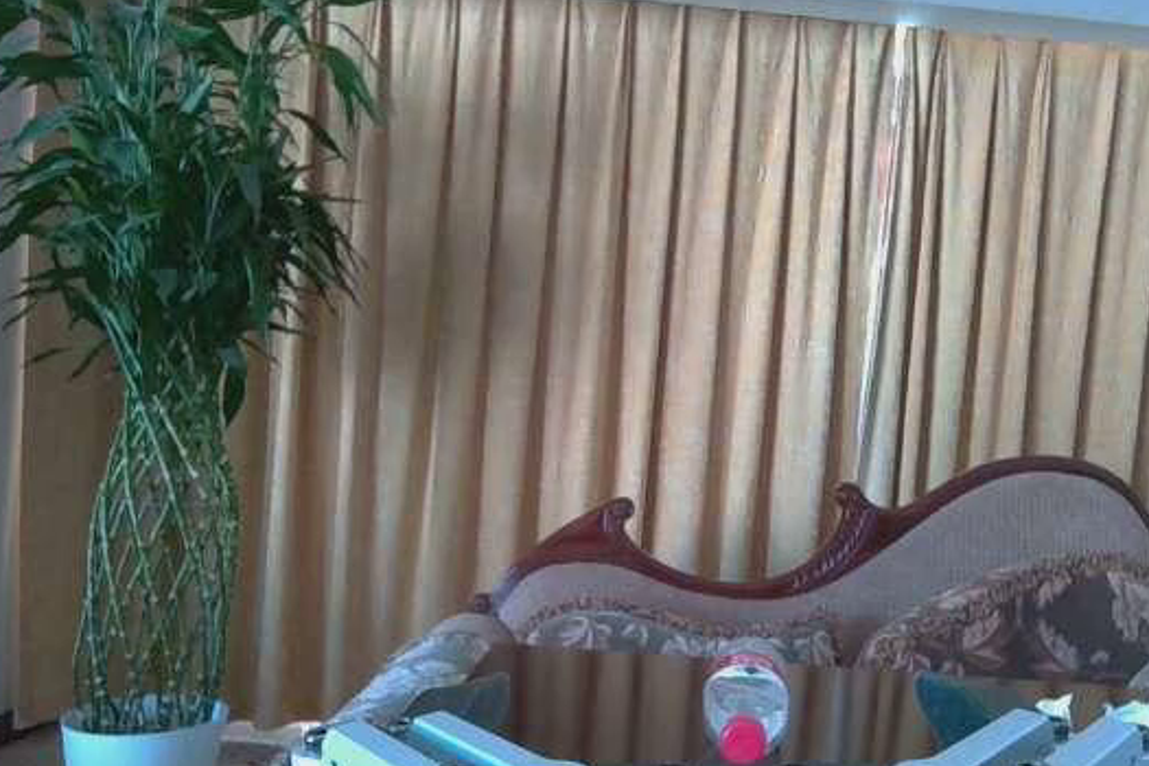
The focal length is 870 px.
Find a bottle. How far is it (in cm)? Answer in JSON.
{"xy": [740, 699], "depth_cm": 64.9}
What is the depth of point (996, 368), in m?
2.692
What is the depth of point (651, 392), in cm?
261.7
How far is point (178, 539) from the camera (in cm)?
197.8
